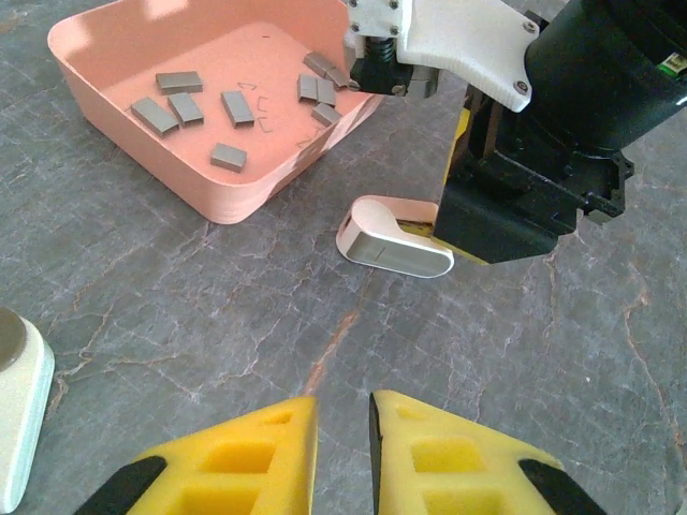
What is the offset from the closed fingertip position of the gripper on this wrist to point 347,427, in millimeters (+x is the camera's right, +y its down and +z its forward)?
(3, 44, 103)

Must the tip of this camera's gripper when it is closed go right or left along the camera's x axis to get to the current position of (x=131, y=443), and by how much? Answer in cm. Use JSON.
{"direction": "left", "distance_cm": 8.4}

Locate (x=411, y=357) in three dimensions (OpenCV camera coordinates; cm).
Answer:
(3.9, 5.3, 22.5)

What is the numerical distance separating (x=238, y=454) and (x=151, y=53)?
266 mm

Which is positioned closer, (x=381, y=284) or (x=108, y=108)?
(x=108, y=108)

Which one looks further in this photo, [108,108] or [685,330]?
[685,330]

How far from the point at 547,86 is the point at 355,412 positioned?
0.161 metres

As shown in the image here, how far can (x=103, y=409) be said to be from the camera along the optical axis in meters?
0.171

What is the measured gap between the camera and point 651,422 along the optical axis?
253mm

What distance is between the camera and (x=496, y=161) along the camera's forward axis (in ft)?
0.496

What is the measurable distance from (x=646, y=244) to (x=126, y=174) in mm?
383

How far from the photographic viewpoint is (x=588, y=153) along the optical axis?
0.165m

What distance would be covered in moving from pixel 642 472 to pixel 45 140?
0.373 meters

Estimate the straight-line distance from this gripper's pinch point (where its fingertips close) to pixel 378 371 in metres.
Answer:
0.125

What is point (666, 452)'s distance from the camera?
245 mm

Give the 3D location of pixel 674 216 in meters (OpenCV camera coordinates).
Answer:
(0.300, -0.038, 0.372)

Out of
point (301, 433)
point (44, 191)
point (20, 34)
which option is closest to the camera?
point (301, 433)

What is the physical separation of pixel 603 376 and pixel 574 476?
0.070 metres

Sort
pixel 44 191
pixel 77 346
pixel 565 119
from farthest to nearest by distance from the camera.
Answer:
pixel 44 191
pixel 77 346
pixel 565 119

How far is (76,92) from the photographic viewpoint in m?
0.211

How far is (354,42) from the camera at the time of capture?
16.2 centimetres

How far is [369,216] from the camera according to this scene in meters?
0.229

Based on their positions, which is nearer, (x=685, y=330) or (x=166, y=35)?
(x=166, y=35)

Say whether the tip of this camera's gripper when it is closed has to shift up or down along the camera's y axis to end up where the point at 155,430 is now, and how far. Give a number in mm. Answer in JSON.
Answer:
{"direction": "down", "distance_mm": 36}

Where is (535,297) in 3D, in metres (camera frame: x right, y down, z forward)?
(0.128, 0.026, 0.273)

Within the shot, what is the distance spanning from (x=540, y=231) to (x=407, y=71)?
0.092 m

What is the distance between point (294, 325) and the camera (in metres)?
0.214
